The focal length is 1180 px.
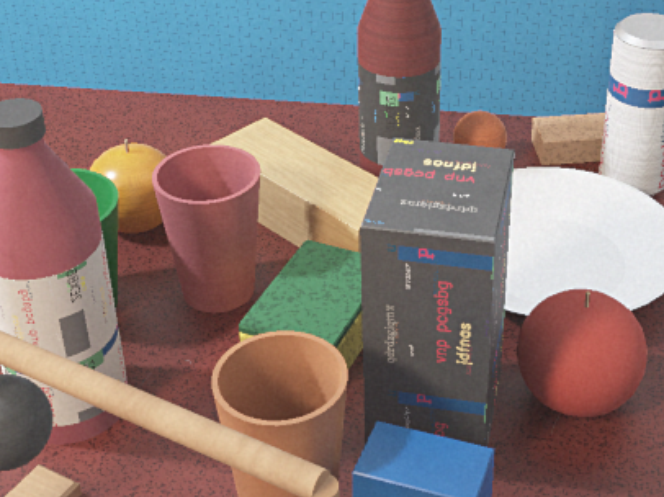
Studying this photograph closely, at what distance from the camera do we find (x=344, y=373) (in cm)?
58.7

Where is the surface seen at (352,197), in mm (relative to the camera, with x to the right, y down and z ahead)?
(14, -36, 826)

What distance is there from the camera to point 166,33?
4.149 feet

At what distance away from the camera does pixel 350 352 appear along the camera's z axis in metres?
0.748

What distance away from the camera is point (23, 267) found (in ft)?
2.083

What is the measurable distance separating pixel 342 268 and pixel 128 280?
6.31 inches

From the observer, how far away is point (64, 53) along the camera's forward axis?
1.302 metres

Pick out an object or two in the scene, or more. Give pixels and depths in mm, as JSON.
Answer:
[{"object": "ball", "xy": [4, 422], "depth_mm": 492}, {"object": "cup", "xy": [215, 226], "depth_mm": 752}]

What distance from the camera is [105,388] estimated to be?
1.474 ft

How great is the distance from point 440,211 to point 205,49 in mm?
721

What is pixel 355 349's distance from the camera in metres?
0.756

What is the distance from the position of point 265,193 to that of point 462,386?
0.894 ft

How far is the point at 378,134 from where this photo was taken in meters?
0.855

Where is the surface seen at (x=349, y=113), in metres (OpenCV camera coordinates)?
(0.015, -0.115, 1.008)
